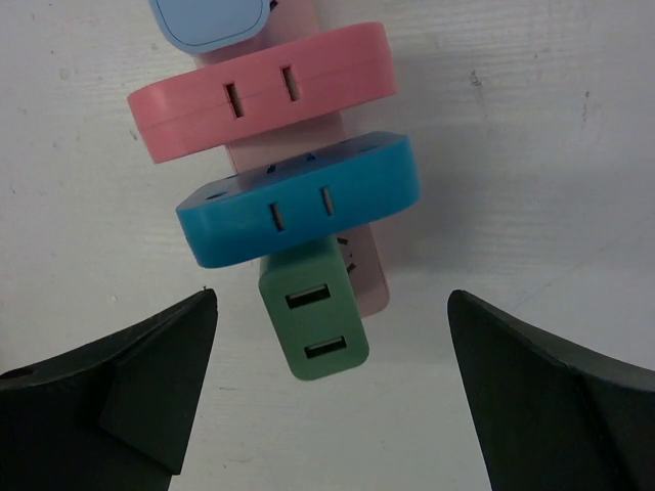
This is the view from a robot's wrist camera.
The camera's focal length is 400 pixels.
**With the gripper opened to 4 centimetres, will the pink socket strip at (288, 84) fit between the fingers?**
yes

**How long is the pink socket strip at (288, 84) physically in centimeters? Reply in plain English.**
Measured end to end, the pink socket strip at (288, 84) is approximately 6.0 centimetres.

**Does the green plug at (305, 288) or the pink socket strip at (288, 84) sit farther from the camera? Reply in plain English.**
Comparing how far the green plug at (305, 288) and the pink socket strip at (288, 84) are from the camera, the farther is the green plug.

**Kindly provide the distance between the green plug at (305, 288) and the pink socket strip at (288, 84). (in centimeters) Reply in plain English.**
Between the green plug at (305, 288) and the pink socket strip at (288, 84), the distance is 5.5 centimetres.

